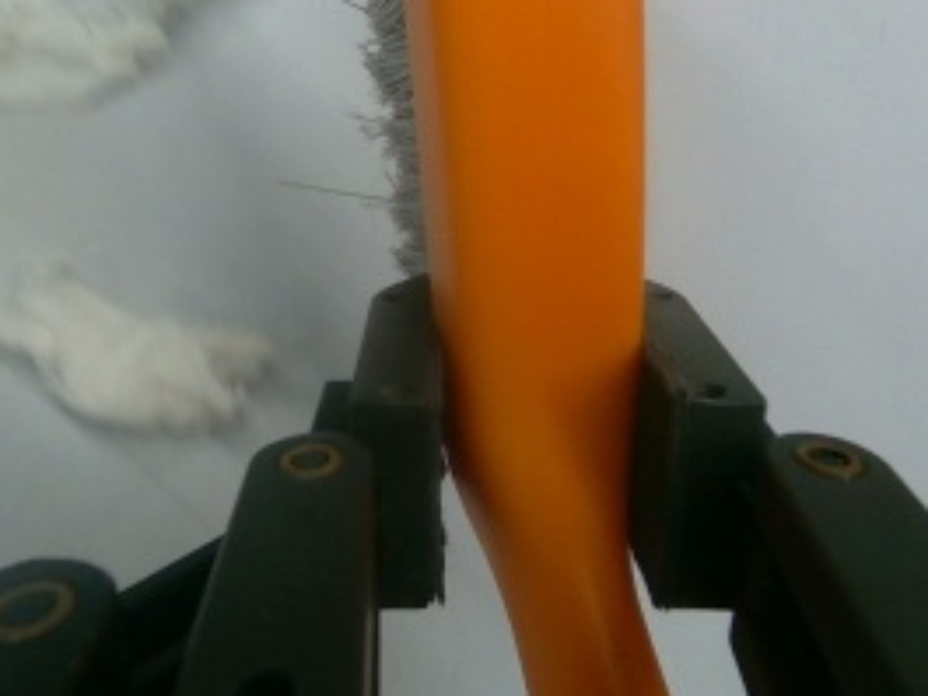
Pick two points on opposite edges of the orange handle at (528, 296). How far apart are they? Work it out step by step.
Real size ≈ 2.3 cm
Endpoints: (434, 300), (641, 292)
Size in pixels = √((641 - 434)² + (300 - 292)²) = 207 px
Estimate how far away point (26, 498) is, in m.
0.172
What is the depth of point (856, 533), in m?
0.061
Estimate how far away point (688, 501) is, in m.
0.076
